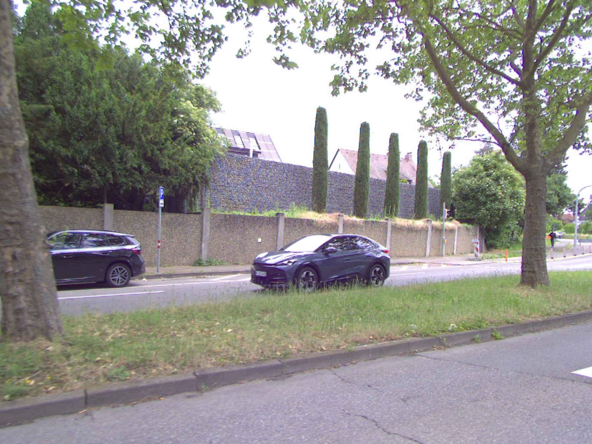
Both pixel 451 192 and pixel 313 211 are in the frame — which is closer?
pixel 313 211

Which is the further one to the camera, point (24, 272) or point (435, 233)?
point (435, 233)

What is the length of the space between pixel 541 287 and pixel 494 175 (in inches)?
1005

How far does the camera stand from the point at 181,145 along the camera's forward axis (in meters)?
17.1

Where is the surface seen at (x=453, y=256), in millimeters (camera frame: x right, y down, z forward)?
(10186, 2140, 28297)

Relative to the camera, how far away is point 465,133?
11.7m

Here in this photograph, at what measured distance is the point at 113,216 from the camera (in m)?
15.5

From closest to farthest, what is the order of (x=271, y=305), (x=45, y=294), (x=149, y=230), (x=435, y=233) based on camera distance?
(x=45, y=294) < (x=271, y=305) < (x=149, y=230) < (x=435, y=233)

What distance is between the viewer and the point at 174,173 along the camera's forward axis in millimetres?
16966

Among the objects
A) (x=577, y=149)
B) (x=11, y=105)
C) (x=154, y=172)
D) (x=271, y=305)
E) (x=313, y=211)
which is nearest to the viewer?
(x=11, y=105)

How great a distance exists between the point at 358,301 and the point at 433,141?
6116 mm

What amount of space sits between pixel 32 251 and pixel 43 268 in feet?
0.69

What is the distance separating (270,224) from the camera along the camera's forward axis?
20059 millimetres

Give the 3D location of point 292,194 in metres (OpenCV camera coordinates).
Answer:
(-0.22, -1.53, 25.06)

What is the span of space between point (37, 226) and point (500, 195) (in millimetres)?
34275

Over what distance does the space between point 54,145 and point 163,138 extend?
395 cm

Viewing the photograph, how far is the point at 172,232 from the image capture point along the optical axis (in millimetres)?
16997

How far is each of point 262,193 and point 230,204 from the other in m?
2.25

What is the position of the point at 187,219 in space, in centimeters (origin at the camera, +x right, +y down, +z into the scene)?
(-446, -10, 1736)

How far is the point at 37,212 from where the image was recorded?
4504 mm

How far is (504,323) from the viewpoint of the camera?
7089 millimetres

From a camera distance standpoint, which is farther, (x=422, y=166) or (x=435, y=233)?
(x=422, y=166)

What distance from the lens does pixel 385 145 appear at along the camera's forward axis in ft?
96.5
